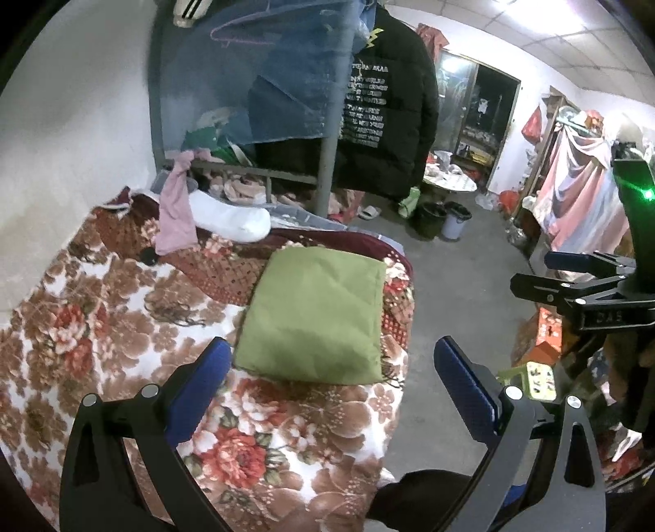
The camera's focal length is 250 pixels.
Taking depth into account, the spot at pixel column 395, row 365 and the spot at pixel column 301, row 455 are thirty centimetres apart.
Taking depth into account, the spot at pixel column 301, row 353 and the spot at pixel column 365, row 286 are twenty-three centimetres apart.
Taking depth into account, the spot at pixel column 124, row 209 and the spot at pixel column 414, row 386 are one hundred fifty-three centimetres apart.
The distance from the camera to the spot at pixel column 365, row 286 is sixty-two centimetres.
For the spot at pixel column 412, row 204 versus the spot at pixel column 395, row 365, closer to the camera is the spot at pixel column 395, row 365.
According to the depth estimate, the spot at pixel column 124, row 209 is seventy-five centimetres from the camera.
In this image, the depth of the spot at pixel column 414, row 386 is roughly one hundred eight centimetres.
